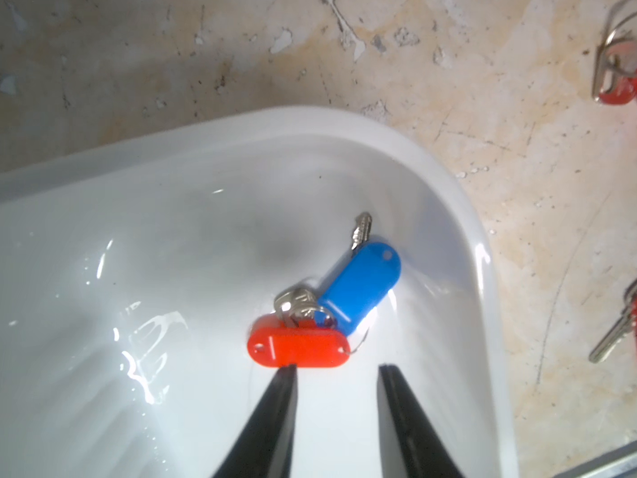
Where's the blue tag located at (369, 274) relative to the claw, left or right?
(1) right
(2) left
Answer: 1
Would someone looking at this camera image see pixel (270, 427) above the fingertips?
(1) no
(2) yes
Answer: 1
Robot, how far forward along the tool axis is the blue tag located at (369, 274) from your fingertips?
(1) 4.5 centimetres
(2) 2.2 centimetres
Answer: 1
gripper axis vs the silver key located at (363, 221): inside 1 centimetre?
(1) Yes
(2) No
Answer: 2
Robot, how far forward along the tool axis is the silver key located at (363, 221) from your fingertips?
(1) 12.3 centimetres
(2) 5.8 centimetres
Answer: 2
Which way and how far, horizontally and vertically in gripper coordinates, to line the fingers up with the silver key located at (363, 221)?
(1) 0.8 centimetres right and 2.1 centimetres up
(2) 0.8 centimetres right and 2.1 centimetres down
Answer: 1
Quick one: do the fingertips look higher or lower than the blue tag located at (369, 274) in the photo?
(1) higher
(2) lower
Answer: 2
